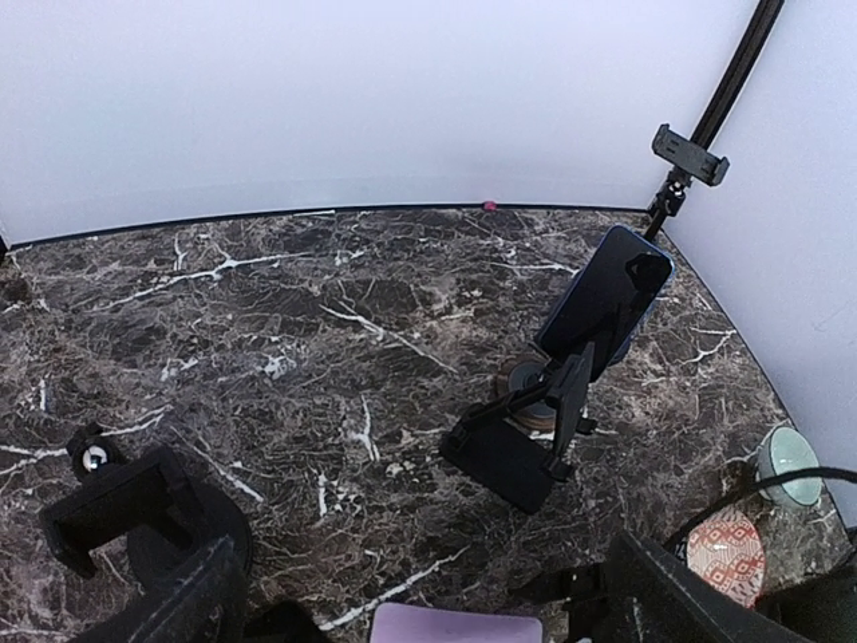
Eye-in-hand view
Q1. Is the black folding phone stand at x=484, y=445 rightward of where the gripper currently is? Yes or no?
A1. Yes.

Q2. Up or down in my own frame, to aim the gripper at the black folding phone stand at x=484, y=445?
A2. Down.

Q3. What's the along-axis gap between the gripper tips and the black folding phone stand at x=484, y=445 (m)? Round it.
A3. 0.29 m.

